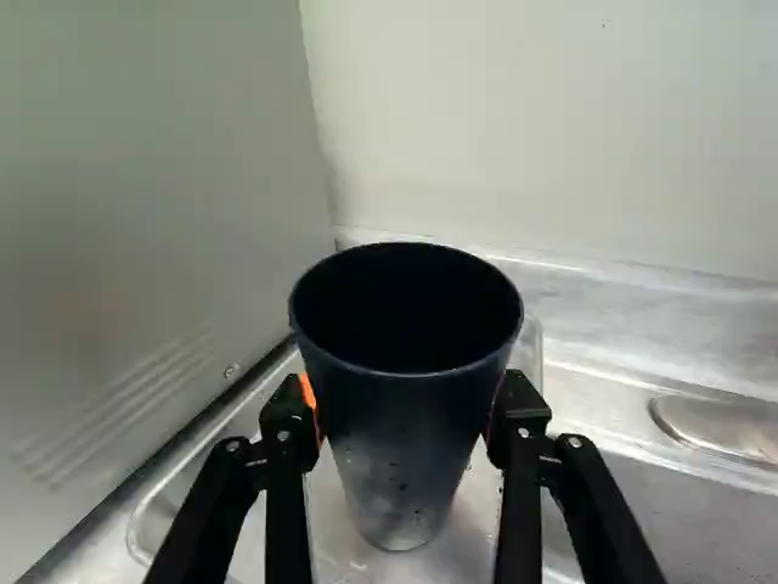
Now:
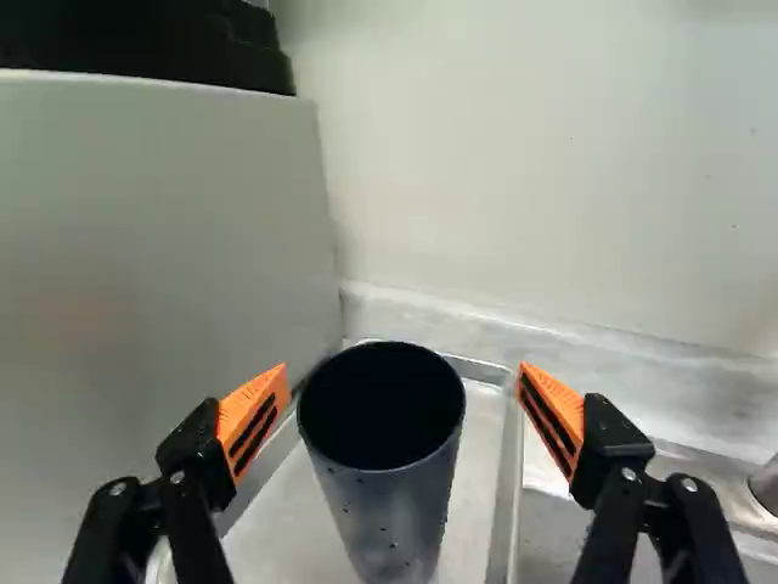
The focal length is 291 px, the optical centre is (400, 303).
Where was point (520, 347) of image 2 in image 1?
[540, 288]
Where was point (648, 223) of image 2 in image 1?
[694, 130]
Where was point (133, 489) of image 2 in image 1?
on the gripper
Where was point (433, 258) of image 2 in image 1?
[439, 192]
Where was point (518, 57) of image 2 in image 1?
out of view
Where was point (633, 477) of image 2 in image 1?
on the gripper
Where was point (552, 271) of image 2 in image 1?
[577, 199]
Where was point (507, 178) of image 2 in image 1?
[528, 82]
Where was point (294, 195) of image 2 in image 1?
[275, 101]
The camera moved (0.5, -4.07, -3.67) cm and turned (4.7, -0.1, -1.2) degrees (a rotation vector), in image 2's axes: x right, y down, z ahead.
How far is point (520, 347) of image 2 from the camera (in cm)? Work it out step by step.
Same point in image 1: (540, 288)
Lens distortion: small
Without the rotation = (540, 288) rotated by (-4.7, 0.1, 1.2) degrees = (541, 315)
Parallax in y = 315 − 347 = -32 px
Pixels from centre = 315 − 303 = 12 px
Depth = (focal length × move down − pixels from centre × move ahead) / parallax = (291 × (-4.07) − 12 × (-3.67)) / (-32) = (-1184.37 − (-44.04)) / (-32) = -1140.33 / (-32) = 35.6 cm
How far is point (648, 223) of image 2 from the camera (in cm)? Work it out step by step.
Same point in image 1: (694, 130)
Lens distortion: too large to triangulate
Estimated depth ≈ 28.0 cm
